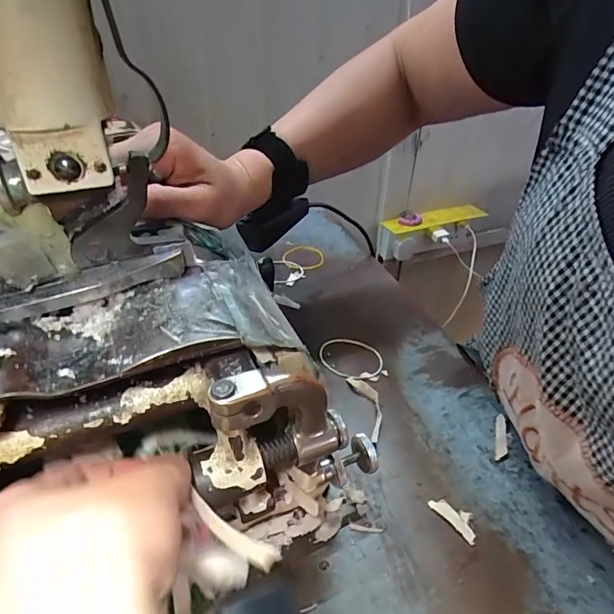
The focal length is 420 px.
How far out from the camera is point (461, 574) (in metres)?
0.24

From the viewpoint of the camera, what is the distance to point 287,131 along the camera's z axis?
13.45 inches

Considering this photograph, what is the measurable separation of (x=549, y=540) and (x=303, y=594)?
0.15 metres

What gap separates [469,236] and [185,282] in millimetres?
1035

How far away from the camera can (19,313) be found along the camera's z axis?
0.18 metres

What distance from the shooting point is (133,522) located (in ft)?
0.42

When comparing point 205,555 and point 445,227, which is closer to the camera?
point 205,555

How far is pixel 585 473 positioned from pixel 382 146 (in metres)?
0.30

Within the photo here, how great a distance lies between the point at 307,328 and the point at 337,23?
2.429 feet

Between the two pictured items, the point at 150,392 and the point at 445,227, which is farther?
the point at 445,227

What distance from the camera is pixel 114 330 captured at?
19.0cm

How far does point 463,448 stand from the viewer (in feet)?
1.01

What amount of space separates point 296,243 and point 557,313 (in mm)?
378

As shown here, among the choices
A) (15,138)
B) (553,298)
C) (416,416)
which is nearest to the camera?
(15,138)

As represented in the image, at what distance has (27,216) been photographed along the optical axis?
183 mm

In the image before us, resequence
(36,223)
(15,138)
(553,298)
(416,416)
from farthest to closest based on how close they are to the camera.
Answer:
(416,416)
(553,298)
(36,223)
(15,138)

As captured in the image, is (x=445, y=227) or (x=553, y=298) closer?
(x=553, y=298)

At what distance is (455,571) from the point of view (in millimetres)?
238

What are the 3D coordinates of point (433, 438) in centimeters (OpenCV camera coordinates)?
(9.4, 9.8, 31.4)

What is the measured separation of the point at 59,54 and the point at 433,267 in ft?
3.41

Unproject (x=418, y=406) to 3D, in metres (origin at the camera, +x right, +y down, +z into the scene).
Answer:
(0.090, 0.081, 0.340)

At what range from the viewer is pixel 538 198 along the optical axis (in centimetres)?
23.9

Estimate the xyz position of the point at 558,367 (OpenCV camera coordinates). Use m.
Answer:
(0.126, 0.030, 0.211)
